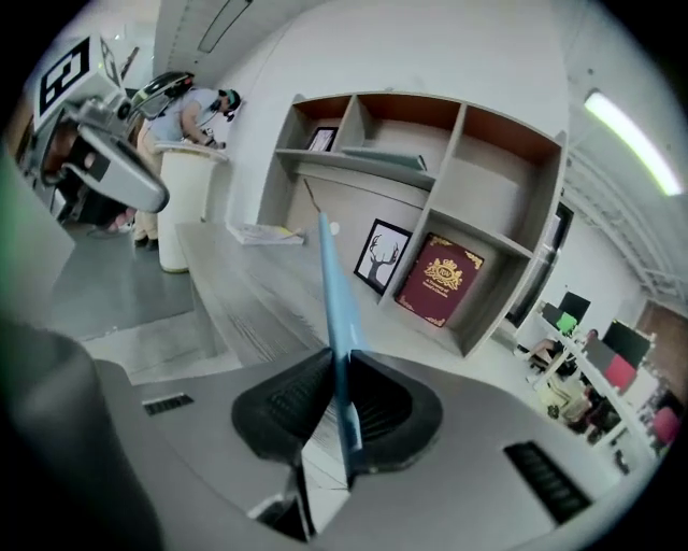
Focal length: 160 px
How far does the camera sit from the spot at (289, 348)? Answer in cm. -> It's 21.3 centimeters away.
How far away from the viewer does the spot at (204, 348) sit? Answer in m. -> Approximately 0.650 meters.
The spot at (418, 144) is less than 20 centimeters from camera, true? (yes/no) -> No
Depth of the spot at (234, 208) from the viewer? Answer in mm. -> 1012 millimeters.
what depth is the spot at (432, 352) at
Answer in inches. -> Close to 12.1 inches.
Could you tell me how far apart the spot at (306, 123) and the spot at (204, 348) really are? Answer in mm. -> ~1197 millimeters
